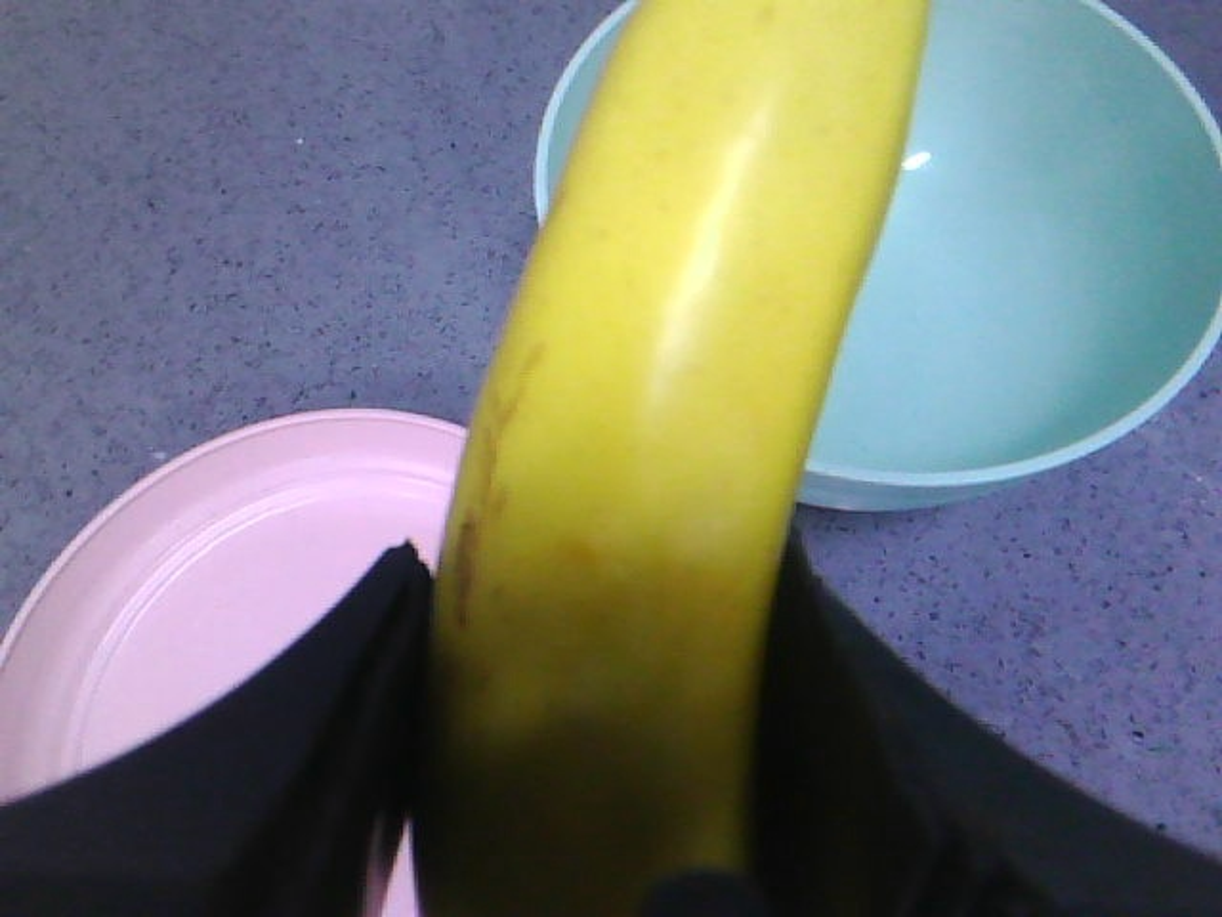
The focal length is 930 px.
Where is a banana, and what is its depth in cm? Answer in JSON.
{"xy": [652, 400], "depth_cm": 9.6}
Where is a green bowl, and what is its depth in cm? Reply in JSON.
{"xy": [1037, 310], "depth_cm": 32.4}
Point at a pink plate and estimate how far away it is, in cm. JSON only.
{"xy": [231, 549], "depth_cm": 31.6}
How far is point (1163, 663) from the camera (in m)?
0.30
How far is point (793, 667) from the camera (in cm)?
10.3
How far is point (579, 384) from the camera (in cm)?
9.7
